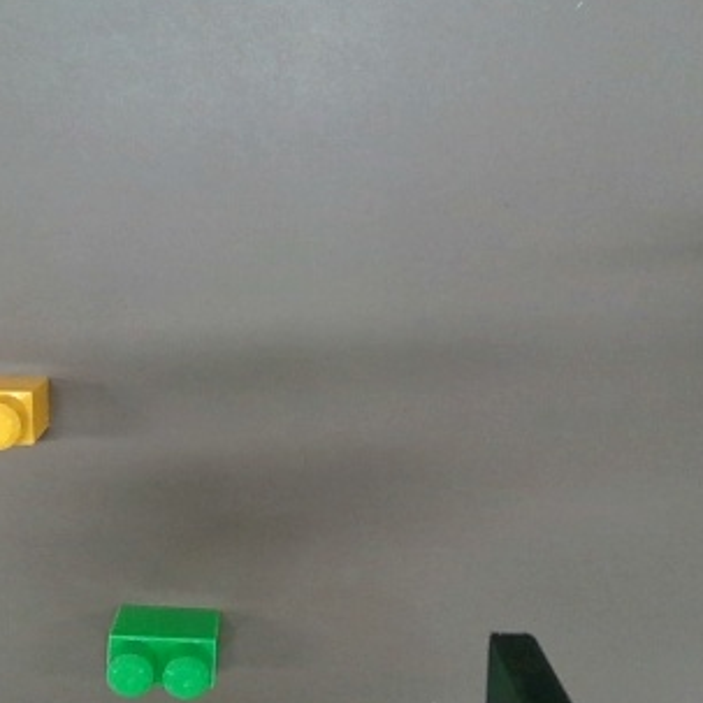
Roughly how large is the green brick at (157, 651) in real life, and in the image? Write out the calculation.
Physical span ≈ 6.3 cm
Edges: (107, 648), (216, 655)
Span in pixels = √((216 − 107)² + (655 − 648)²) = 109 px
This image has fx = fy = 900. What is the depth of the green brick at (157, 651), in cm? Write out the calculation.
Depth = focal length × physical span ÷ span in pixels = 900 × 6.3 ÷ 109 = 52.0 cm
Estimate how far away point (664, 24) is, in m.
0.507
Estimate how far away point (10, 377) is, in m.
0.528
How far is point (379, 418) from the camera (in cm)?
54.1
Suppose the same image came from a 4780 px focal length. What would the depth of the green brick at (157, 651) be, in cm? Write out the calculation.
Depth = focal length × physical span ÷ span in pixels = 4780 × 6.3 ÷ 109 = 276.3 cm
